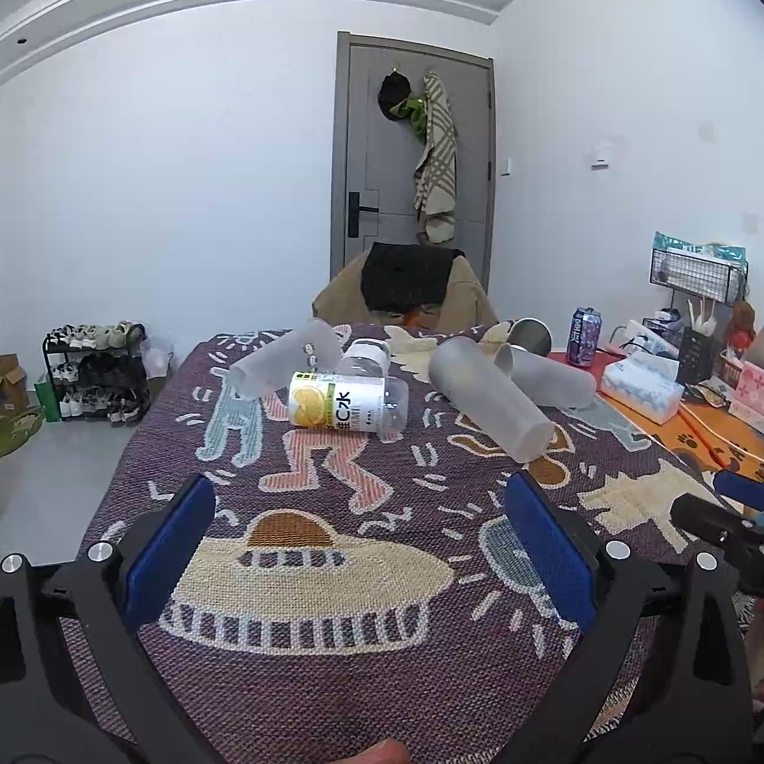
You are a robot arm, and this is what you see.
the frosted cup at x=465, y=376 physical width = 2.6 inches
the frosted cup at x=465, y=376 depth estimate = 17.1 inches
